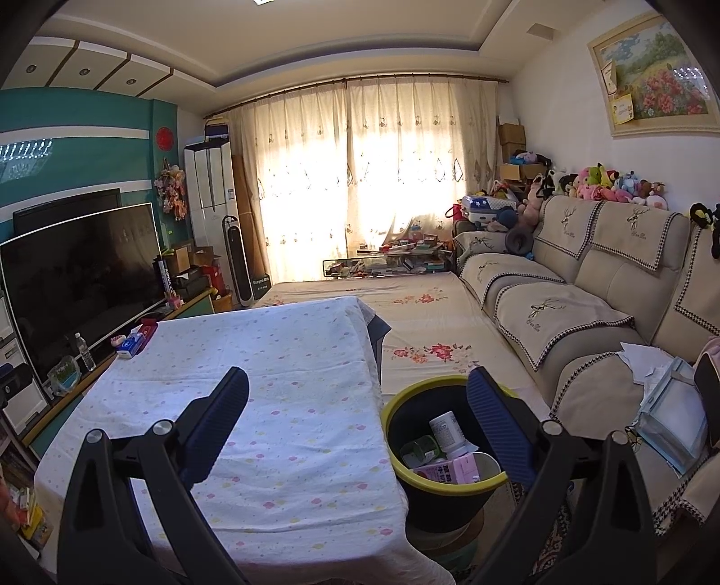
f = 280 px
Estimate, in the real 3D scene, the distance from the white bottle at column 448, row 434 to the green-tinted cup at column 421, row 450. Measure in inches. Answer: 2.1 in.
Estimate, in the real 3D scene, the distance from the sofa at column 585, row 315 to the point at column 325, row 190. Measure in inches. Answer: 105.7 in.
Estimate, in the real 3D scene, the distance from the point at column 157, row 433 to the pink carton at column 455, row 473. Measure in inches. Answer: 14.5 in.
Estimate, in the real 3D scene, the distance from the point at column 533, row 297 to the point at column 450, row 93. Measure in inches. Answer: 97.4 in.
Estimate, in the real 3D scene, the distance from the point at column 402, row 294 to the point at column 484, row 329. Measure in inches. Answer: 32.3 in.
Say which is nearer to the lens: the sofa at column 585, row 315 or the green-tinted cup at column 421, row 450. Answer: The green-tinted cup.
